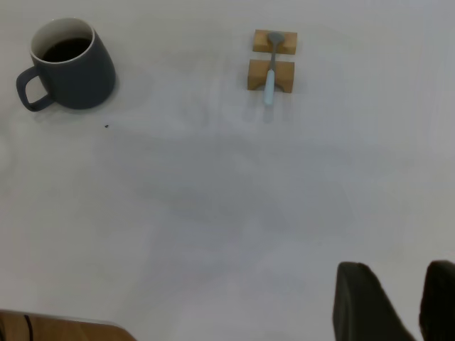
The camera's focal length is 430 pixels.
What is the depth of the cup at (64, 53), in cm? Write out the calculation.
Physical span ≈ 10.9 cm
Edges: (63, 18), (67, 107)
Span in pixels = √((67 - 63)² + (107 - 18)²) = 89 px
Depth = focal length · physical span / span in pixels = 430 · 10.9 / 89 = 52.7 cm
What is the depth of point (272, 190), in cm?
51.2
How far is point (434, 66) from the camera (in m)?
0.600
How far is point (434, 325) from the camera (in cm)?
12.0
